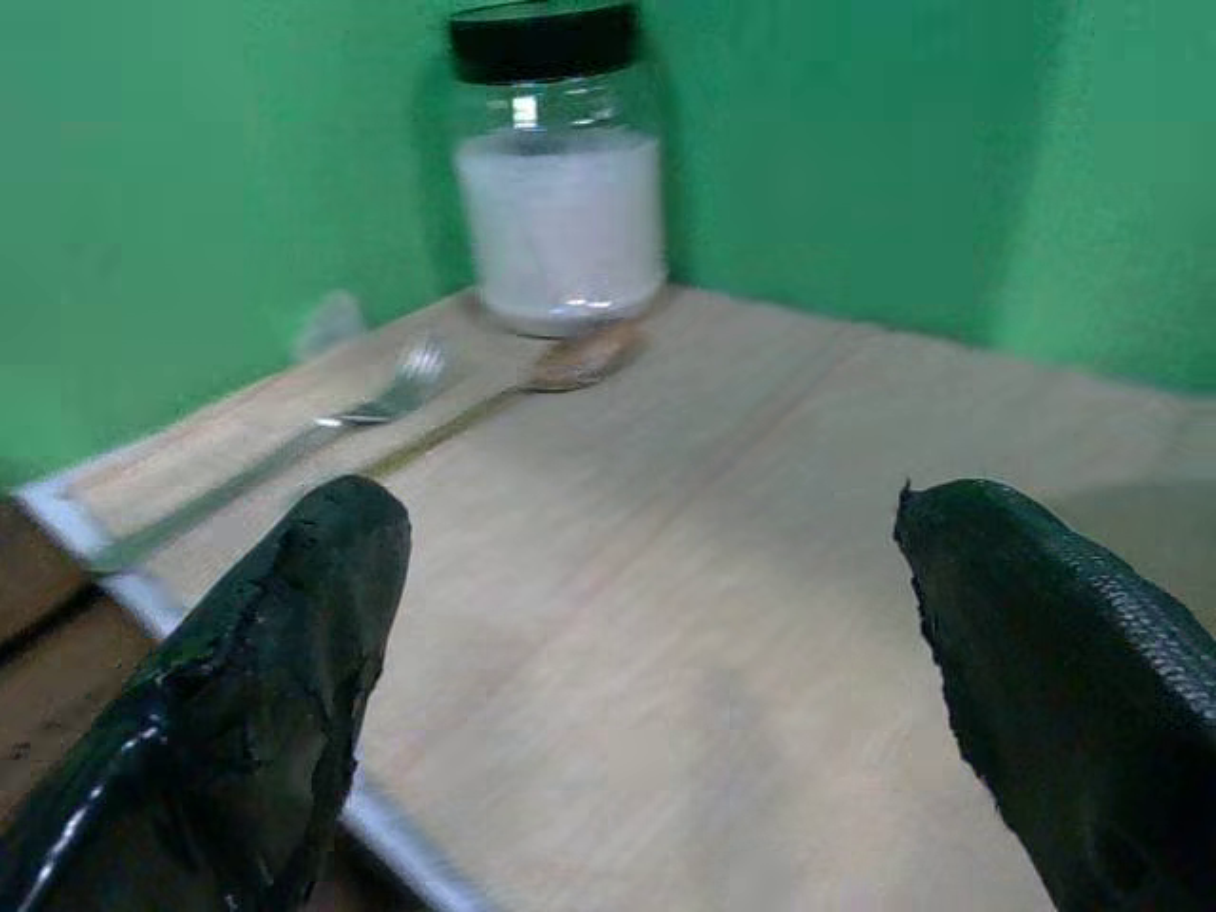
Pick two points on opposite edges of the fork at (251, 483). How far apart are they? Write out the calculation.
Real span ≈ 17.8 cm
Edge pixels: (118, 571), (446, 356)
Span in pixels = √((446 − 118)² + (571 − 356)²) = 392 px
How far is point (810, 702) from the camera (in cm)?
22.5
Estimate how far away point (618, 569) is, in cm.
27.9
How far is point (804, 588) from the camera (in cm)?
26.4
